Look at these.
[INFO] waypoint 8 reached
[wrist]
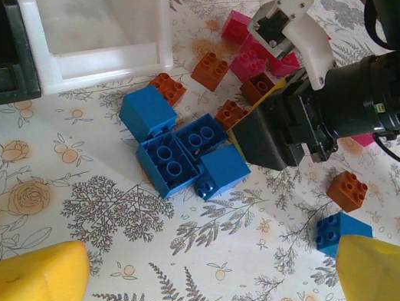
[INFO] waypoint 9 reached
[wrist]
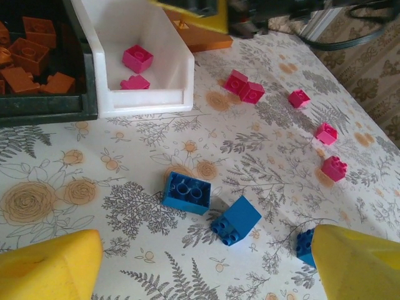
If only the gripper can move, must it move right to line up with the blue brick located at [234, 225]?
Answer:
yes
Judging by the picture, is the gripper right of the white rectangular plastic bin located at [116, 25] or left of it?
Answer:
right
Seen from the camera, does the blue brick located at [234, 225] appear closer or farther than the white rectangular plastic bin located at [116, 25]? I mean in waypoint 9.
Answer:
closer
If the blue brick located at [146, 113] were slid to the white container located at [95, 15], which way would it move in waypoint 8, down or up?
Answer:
up
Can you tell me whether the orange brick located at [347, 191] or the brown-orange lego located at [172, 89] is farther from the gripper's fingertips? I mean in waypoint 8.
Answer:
the orange brick
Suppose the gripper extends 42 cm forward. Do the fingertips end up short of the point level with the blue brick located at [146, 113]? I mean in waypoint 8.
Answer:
no
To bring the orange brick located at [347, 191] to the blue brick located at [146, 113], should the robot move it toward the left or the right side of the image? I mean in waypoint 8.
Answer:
left
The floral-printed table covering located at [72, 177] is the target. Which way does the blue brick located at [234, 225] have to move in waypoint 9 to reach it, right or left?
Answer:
left
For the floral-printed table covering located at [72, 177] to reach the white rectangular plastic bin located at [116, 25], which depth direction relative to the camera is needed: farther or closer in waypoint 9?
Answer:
farther
